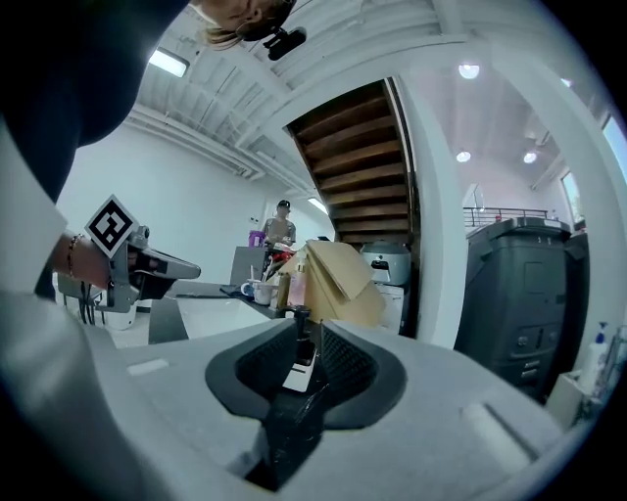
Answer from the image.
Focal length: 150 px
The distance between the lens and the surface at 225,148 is 1.8 metres.
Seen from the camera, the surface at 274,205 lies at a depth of 3.1 metres.
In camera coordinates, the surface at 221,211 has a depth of 2.3 metres.
